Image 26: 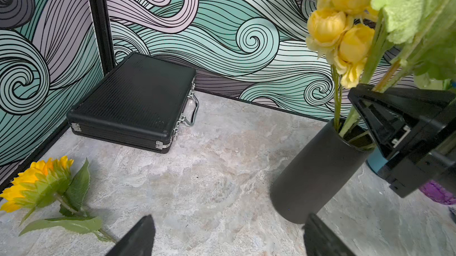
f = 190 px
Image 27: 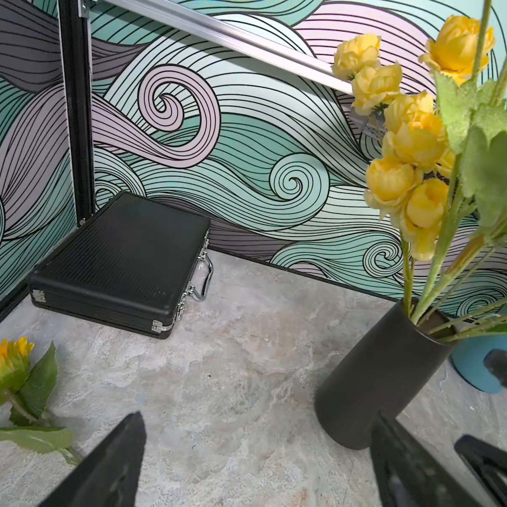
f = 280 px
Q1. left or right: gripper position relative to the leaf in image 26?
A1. Right.

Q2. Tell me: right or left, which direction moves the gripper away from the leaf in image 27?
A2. Right.

